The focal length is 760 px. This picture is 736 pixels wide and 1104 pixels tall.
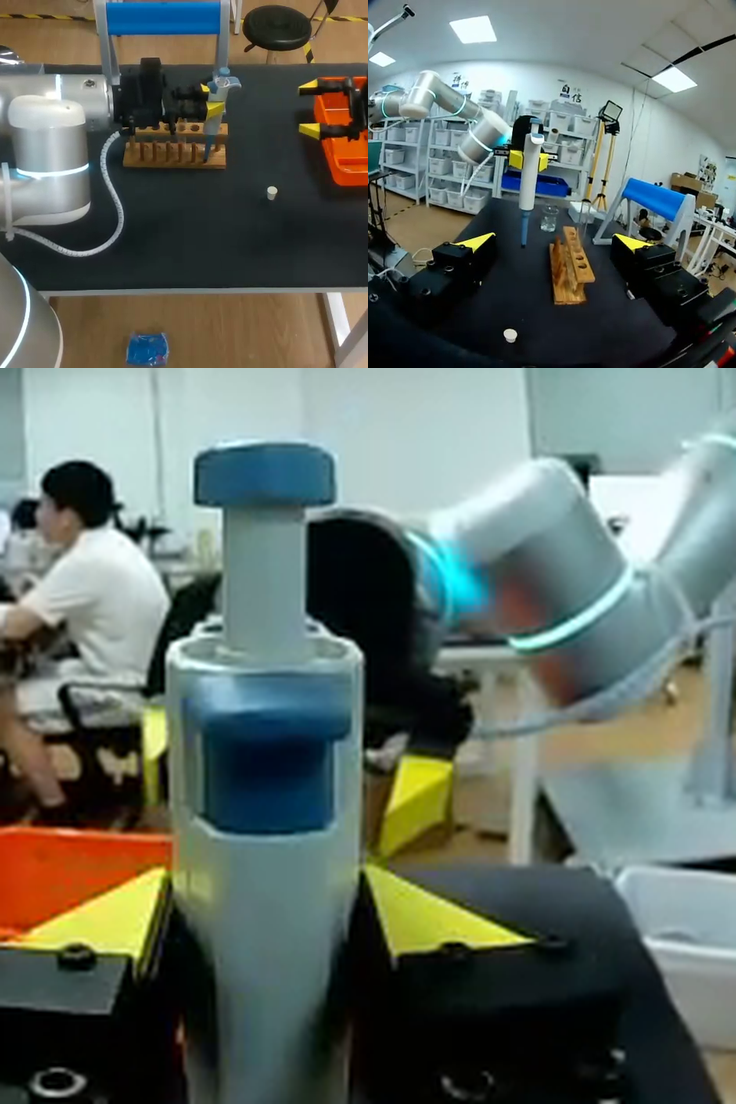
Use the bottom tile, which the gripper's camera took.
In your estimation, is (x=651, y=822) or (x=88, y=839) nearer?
(x=88, y=839)

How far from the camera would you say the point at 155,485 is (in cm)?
508.2

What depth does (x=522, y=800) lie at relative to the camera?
192.3 centimetres

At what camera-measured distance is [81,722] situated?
2.274m

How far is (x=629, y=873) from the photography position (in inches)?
64.83

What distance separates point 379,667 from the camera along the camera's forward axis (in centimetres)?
36.1

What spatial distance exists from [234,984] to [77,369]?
581.7cm

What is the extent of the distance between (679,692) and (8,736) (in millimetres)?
3279

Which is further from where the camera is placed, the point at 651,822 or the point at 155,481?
the point at 155,481

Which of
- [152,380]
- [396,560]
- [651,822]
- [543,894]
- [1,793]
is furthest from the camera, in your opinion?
[152,380]

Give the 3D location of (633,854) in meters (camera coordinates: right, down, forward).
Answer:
(0.750, 0.354, 2.057)

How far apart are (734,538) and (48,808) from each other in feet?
7.694

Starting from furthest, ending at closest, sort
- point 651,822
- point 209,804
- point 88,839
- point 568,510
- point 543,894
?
point 651,822, point 543,894, point 88,839, point 568,510, point 209,804

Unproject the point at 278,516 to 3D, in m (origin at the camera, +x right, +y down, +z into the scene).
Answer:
(-0.011, -0.027, 0.092)

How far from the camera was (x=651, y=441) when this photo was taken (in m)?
4.983

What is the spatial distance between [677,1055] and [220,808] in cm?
46.0

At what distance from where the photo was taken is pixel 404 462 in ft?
16.351

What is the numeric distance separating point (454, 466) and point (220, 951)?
5.291 meters

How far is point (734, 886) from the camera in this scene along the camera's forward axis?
5.000ft

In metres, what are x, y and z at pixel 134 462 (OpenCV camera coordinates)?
(-1.661, -1.938, 5.027)

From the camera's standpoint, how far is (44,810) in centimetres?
240.5

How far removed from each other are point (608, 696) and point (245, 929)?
438 millimetres

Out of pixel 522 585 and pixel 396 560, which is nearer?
pixel 396 560
